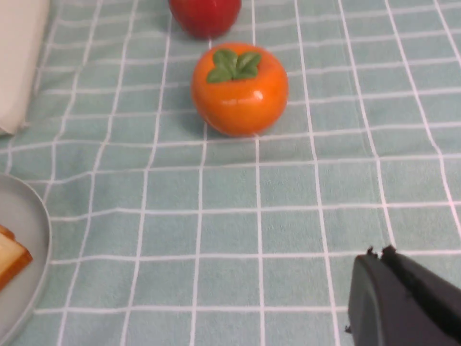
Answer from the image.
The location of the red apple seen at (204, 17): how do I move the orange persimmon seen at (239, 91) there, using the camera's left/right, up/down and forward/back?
Left 0.029 m, up 0.095 m, forward 0.095 m.

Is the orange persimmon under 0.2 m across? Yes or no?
Yes.

